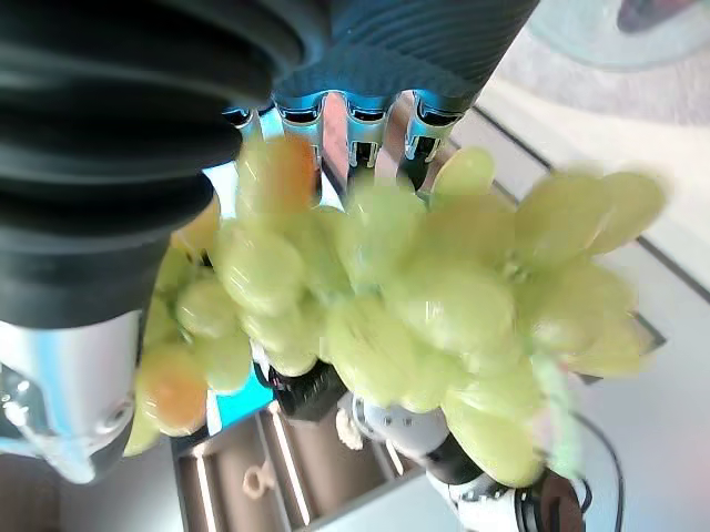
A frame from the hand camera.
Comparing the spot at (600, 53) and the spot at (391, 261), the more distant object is the spot at (600, 53).
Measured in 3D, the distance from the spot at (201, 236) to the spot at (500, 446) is 13 cm.
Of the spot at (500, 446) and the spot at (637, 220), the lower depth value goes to the spot at (637, 220).
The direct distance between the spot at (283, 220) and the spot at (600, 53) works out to 79 cm.
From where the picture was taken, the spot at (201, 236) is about 12 cm away.
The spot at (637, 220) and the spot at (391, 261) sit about 6 cm from each other.
